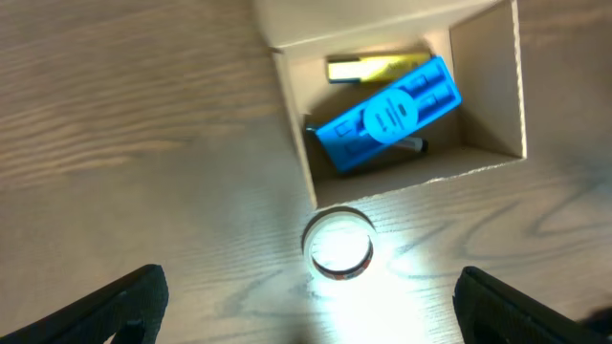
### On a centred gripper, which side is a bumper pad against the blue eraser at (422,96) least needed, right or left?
Left

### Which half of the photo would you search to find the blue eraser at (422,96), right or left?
Right

